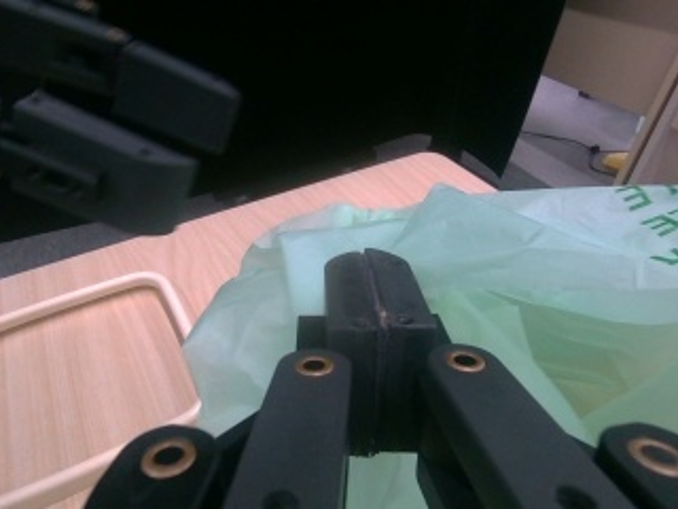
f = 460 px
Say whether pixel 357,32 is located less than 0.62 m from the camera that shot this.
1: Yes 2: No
2
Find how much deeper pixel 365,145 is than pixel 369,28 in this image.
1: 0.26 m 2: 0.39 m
1
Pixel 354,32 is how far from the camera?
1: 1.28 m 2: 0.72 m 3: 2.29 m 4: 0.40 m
1
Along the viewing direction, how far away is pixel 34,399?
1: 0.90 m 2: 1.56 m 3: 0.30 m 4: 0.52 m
3
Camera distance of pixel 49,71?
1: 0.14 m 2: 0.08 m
1
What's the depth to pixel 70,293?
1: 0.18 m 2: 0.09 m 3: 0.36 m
3
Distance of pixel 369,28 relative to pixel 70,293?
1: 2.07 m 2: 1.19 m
2
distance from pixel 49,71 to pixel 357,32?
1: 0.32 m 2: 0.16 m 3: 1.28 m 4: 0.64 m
3
